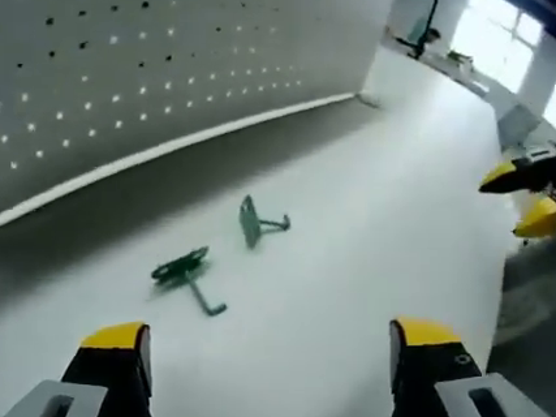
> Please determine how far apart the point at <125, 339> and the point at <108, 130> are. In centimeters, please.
18.9
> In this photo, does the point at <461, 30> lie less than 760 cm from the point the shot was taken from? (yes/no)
yes
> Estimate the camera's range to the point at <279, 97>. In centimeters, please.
35.5
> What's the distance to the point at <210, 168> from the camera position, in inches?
10.5
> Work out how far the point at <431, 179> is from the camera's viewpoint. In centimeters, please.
35.8
